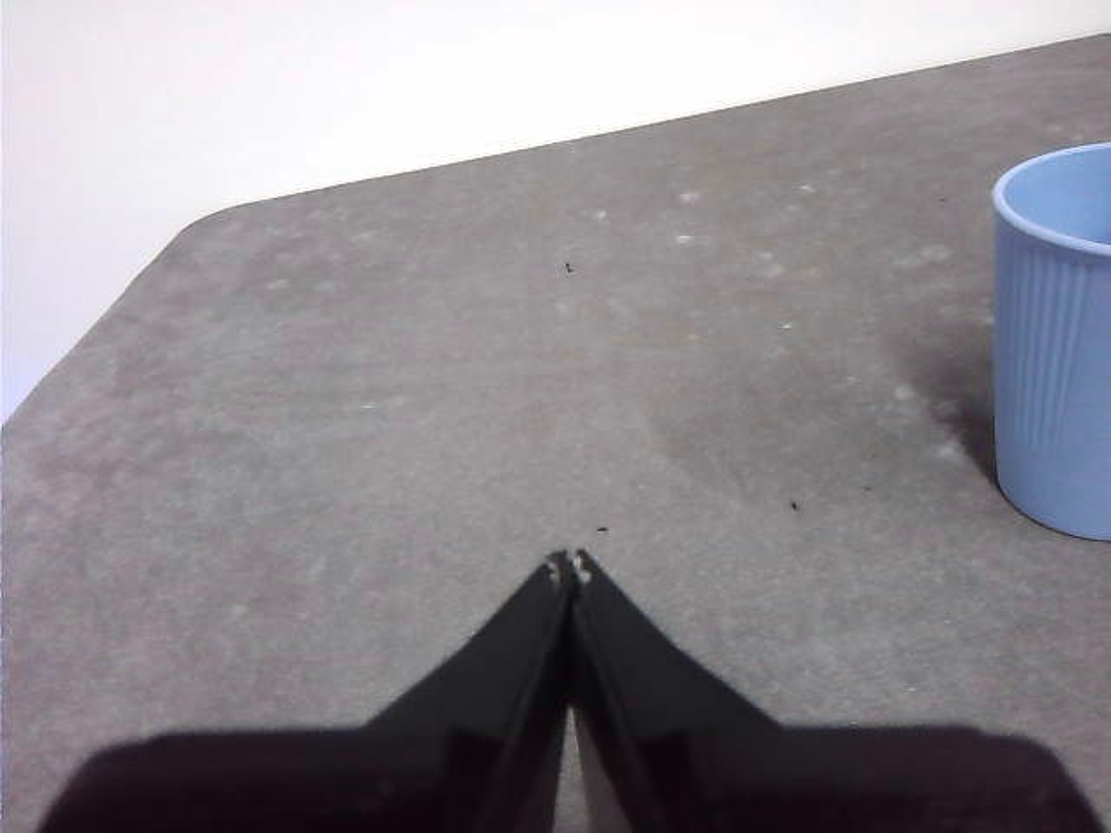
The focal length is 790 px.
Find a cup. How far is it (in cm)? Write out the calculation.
Pixel: (1051, 200)
Opposite edges: (1051, 153), (1051, 526)
Size in pixels = 526 - 153 = 373 px
True size ≈ 12.1 cm
Distance from the camera = focal length × true size / size in pixels = 790 × 12.1 / 373 = 25.6 cm
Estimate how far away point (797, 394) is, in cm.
35.2
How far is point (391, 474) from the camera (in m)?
0.36
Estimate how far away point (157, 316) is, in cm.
55.7
